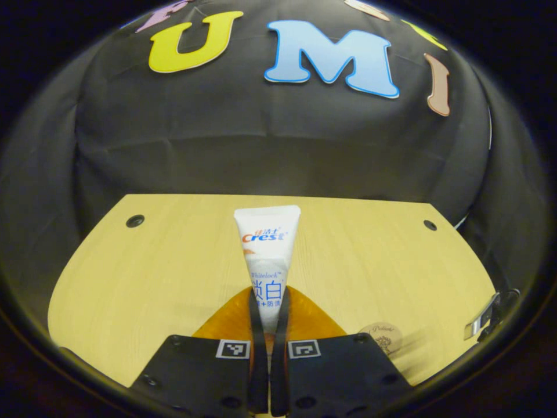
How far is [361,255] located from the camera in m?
0.376

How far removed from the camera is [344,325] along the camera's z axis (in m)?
0.232

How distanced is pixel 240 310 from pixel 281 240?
60 mm

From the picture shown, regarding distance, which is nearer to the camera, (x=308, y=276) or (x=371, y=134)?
(x=308, y=276)

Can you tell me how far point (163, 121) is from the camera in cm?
42.5

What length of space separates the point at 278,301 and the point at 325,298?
0.222m

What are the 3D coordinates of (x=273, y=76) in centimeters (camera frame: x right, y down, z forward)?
(-0.7, -41.2, 37.8)

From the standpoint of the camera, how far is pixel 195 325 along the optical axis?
0.210m

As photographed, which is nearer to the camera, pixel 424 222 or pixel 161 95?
pixel 161 95

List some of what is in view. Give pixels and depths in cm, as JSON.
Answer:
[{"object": "toothpaste", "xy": [267, 255], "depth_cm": 10.3}]

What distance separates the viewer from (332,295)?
11.33 inches

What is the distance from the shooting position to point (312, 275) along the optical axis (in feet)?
1.076

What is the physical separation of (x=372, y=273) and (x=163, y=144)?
0.702 meters

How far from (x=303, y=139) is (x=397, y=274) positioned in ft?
1.532

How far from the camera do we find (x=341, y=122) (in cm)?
46.0

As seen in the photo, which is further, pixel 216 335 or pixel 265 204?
pixel 265 204

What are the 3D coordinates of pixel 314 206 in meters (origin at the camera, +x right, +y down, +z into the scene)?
(0.107, -0.009, 0.543)

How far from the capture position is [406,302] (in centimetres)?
25.8
